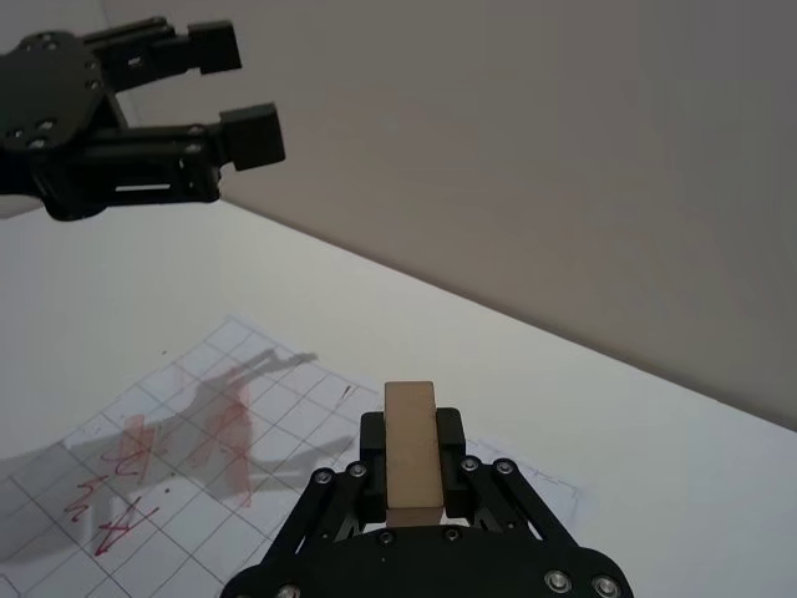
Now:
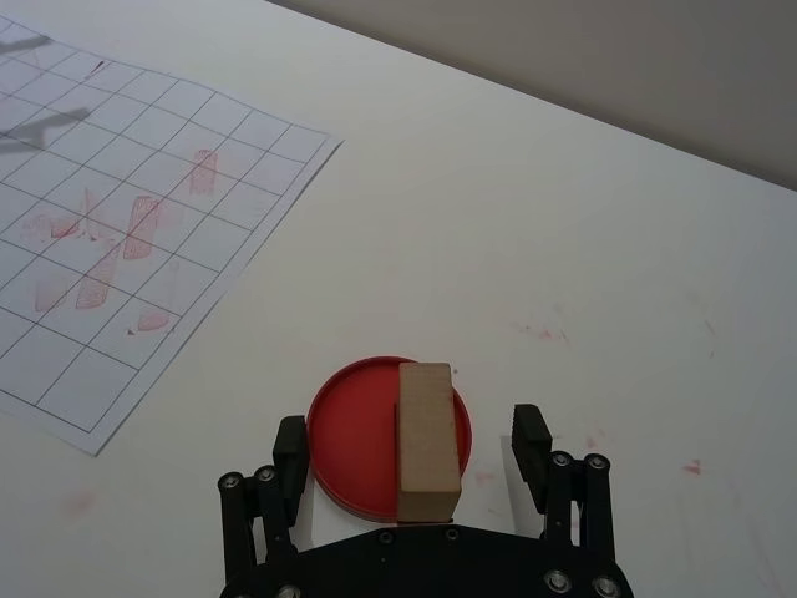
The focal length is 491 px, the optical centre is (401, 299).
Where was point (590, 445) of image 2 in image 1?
out of view
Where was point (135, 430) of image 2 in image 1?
out of view
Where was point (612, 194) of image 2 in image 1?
out of view
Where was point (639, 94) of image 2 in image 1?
out of view
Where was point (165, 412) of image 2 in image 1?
out of view
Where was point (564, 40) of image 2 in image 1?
out of view
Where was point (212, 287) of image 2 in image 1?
out of view
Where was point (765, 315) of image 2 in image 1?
out of view
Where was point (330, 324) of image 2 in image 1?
out of view
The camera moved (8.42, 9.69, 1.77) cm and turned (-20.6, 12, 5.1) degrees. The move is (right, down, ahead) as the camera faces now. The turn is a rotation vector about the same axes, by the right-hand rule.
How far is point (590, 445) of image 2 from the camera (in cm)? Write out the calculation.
Same point in image 1: out of view, so can't triangulate
Estimated depth ≈ 20.6 cm
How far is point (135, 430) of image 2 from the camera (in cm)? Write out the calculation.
Same point in image 1: out of view, so can't triangulate
Estimated depth ≈ 18.8 cm
